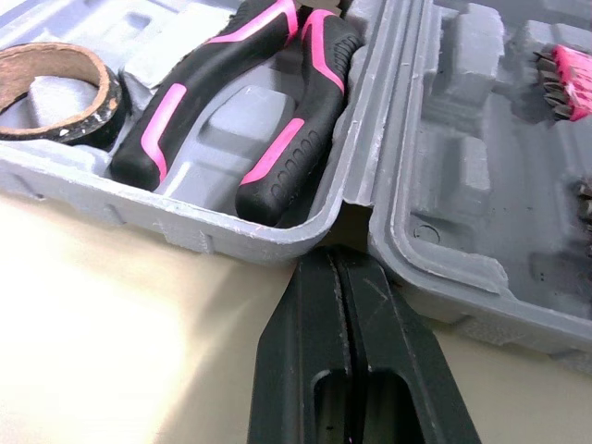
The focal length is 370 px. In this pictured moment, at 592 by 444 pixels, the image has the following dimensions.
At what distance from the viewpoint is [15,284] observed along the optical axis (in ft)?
0.31

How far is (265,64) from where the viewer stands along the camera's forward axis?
0.437ft

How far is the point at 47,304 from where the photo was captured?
3.66 inches

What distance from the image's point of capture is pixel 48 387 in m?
0.08

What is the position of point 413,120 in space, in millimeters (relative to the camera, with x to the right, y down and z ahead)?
(31, -29, 100)

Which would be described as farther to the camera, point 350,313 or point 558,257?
point 558,257

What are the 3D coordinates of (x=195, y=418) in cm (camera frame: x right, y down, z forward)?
(-2.3, 4.4, 8.2)

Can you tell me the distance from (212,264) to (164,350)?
0.081 feet

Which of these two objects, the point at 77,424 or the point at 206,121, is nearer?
the point at 77,424

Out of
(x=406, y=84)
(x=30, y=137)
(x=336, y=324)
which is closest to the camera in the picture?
(x=336, y=324)

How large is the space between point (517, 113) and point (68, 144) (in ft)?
0.52

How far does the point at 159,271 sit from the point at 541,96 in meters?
0.16

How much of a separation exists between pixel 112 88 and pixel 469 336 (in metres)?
0.12

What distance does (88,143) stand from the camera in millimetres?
101

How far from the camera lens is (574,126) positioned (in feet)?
0.43

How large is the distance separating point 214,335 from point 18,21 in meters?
0.12

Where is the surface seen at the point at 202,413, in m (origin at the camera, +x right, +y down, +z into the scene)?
(-0.022, 0.043, 0.082)

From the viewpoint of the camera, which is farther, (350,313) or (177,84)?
(177,84)

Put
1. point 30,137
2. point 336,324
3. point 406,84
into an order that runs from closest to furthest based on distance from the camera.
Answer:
point 336,324, point 30,137, point 406,84

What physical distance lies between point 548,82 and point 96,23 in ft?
0.59

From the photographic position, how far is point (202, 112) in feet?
0.38

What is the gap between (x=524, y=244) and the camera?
10.8 cm

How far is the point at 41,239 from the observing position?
101 mm
